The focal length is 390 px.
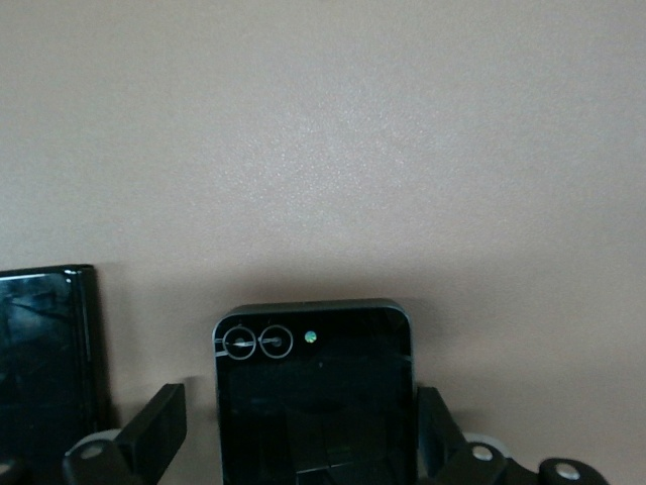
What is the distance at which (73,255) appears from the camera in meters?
0.155

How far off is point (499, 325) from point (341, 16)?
0.444 ft

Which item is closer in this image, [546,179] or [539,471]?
[539,471]

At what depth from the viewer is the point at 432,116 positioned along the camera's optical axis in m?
0.151

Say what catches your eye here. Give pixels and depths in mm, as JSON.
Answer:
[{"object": "square black phone", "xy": [313, 398], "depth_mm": 136}]

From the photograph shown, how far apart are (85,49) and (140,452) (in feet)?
0.486

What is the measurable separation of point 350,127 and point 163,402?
121 mm

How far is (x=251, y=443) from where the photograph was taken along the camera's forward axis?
0.136 meters

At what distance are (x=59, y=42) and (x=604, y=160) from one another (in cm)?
21.8

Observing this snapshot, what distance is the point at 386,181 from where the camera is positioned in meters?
0.152

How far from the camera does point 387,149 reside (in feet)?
0.498

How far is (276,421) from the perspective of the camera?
5.35 inches

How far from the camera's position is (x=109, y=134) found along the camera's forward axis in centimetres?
15.3

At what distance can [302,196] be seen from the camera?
15.3 centimetres

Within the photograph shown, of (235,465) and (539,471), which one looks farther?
(235,465)

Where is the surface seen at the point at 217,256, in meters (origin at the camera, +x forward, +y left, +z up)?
(0.154, 0.043, -0.004)

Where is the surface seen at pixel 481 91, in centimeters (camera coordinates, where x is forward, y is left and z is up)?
(15.1, -6.0, 6.0)
